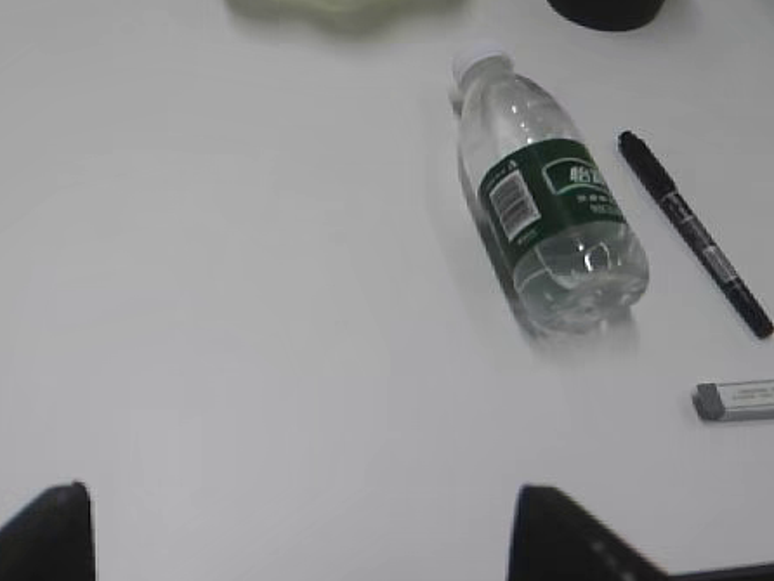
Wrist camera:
Please tell me how long the bottle at (550, 210) is. Answer in cm. Answer in a sentence.
Answer: In real life, the bottle at (550, 210) is about 16cm long.
For this image, determine the depth of the bottle at (550, 210). Answer in cm. Answer in a sentence.
Answer: Relative to the camera, the bottle at (550, 210) sits at a depth of 40cm.
To pick up the bottle at (550, 210), how wide is it across? Answer in cm. Answer in a sentence.
Answer: The physical width of the bottle at (550, 210) comes out to 7cm.
